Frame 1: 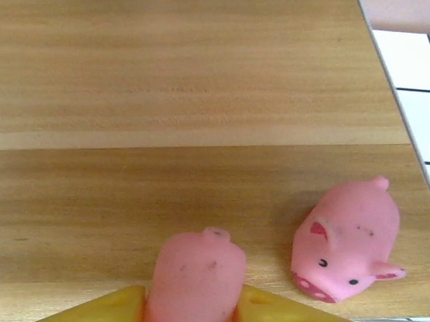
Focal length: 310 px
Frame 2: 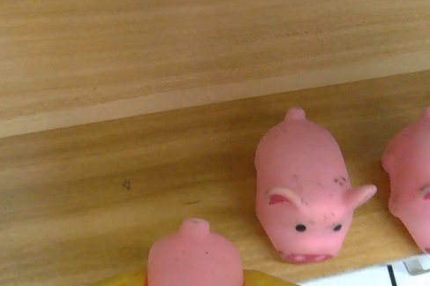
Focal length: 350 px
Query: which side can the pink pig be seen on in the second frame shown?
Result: right
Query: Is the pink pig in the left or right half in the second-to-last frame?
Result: right
